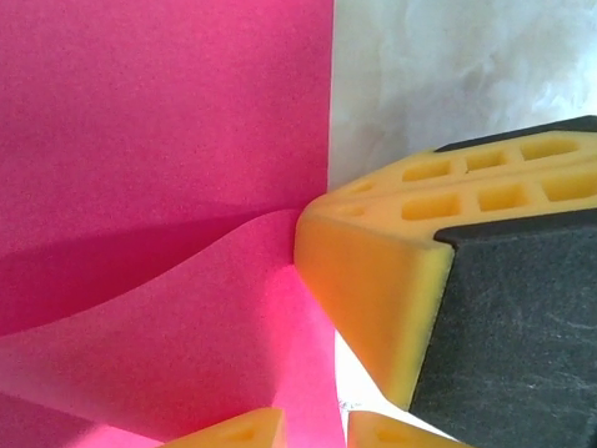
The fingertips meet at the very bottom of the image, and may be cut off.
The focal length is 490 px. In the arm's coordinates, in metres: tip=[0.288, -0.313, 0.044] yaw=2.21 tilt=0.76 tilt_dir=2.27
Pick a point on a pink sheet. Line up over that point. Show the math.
Pink sheet: at (126, 105)
Spot straight below the gripper: (238, 370)
Offset right in the image ~ -0.016 m
Offset up in the image ~ 0.058 m
Image right, in the arm's axes = (cos(yaw), sin(yaw)) = (cos(2.21), sin(2.21)) = (-0.597, 0.803)
Image up, in the arm's axes = (-sin(yaw), cos(yaw)) = (-0.803, -0.597)
Move = offset right * image right + offset up * image up = -0.016 * (-0.597, 0.803) + 0.058 * (-0.803, -0.597) = (-0.037, -0.047) m
Target = tip + move = (0.288, -0.313) + (-0.037, -0.047) = (0.251, -0.360) m
Distance to move = sqrt((-0.037)**2 + (-0.047)**2) = 0.060 m
Lined up before the move (within 0.02 m)? 0.060 >= 0.02, so no
